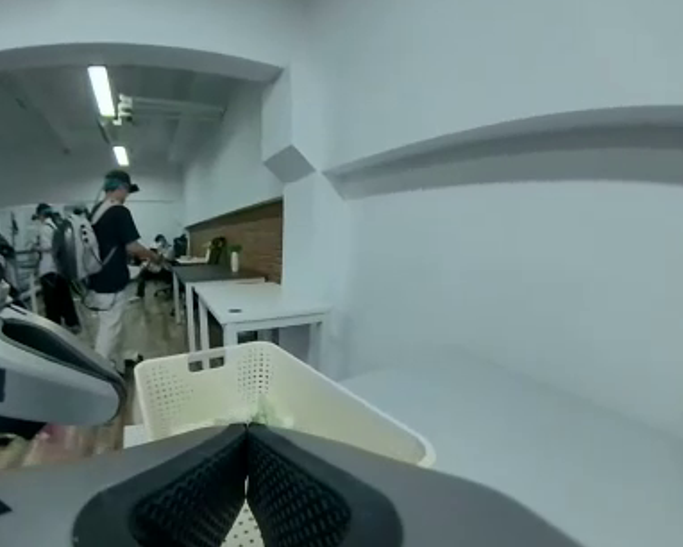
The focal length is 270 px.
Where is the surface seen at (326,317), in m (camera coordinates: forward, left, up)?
(1.359, 0.071, -0.219)

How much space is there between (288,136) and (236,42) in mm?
643

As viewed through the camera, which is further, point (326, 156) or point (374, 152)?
point (326, 156)

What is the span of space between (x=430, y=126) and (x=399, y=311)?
2.584ft

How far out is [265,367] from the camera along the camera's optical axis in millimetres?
480

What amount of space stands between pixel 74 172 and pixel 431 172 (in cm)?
588.3

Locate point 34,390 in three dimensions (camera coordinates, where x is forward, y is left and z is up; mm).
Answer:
(66, 139, -57)

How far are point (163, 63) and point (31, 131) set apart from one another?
468.4cm

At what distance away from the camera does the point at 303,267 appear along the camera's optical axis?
5.256 feet

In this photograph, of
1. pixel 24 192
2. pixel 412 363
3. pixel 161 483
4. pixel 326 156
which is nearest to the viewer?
pixel 161 483

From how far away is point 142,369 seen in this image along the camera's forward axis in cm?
31.5

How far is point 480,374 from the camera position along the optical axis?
755 millimetres

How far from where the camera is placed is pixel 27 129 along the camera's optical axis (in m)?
2.250

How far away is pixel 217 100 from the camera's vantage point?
2.833m

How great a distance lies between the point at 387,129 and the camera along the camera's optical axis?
113.3 cm

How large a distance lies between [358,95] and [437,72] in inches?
16.95

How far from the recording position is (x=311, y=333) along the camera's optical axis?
1423 mm

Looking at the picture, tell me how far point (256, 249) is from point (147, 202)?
3683 mm

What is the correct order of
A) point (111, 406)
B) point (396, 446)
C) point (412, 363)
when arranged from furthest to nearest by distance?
point (412, 363) → point (396, 446) → point (111, 406)

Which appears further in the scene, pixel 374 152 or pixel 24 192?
pixel 24 192

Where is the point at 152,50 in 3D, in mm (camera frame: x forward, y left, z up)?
(959, 880, 1227)

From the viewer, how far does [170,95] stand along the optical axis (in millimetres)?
2620

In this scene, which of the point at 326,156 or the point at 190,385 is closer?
the point at 190,385
